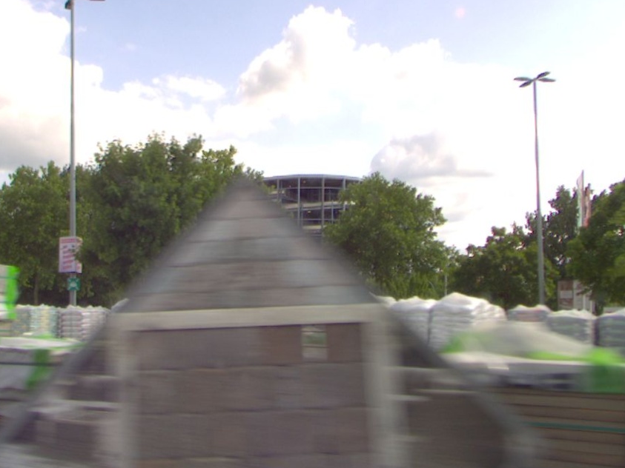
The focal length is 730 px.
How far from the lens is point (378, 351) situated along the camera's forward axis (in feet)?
7.84

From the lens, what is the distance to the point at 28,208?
46.7 m

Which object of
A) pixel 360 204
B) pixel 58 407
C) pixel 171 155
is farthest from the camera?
pixel 360 204

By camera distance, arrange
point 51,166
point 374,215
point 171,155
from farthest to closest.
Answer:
point 374,215 > point 51,166 > point 171,155

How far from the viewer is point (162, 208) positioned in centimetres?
2190

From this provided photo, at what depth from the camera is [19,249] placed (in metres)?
52.4

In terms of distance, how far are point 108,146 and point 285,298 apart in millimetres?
20115

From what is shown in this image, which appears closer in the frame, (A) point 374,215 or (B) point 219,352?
(B) point 219,352

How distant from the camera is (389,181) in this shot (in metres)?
62.4

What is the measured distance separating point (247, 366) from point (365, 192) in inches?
2417

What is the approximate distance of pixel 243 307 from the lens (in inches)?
94.5

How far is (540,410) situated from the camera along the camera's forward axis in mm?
3235

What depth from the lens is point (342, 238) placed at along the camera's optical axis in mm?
61059

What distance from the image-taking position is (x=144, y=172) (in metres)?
22.0

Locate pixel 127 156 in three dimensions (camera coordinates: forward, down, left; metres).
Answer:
(22.38, -2.33, 5.79)

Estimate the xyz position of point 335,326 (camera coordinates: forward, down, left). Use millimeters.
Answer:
(2412, 291, -70)

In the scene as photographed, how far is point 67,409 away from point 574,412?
280cm

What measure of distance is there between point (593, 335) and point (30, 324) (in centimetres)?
1400

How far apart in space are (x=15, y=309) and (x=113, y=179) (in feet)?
51.1

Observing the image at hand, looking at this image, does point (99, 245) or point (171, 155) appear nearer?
point (99, 245)

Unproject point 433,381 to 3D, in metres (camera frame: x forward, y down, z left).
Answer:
(2.39, 0.46, -0.38)

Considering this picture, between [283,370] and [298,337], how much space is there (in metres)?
0.12

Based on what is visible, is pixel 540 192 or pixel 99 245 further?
pixel 540 192
